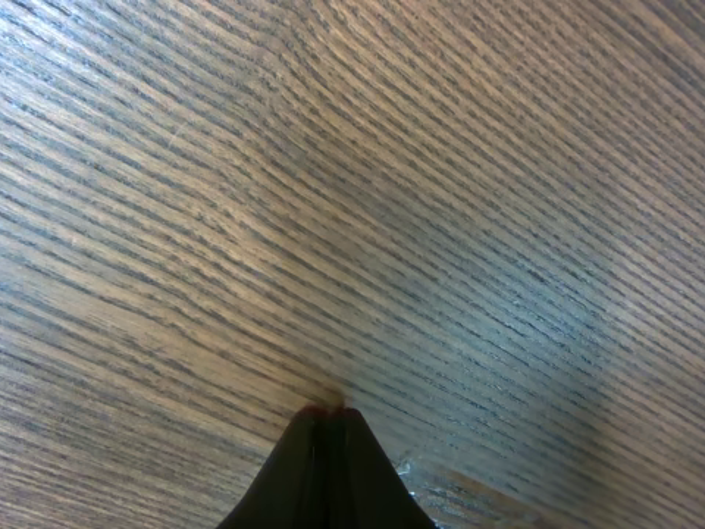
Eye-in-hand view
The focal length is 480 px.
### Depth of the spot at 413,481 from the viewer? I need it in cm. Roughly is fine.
The depth is 11 centimeters.

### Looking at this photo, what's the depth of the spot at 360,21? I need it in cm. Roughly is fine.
The spot at 360,21 sits about 8 centimeters away.

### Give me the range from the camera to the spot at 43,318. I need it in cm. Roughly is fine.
About 8 centimeters from the camera.

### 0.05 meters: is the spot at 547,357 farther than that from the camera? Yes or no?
yes

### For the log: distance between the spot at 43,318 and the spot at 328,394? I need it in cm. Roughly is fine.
Somewhere around 5 centimeters.

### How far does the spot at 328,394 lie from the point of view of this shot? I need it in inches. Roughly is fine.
4 inches from the camera.

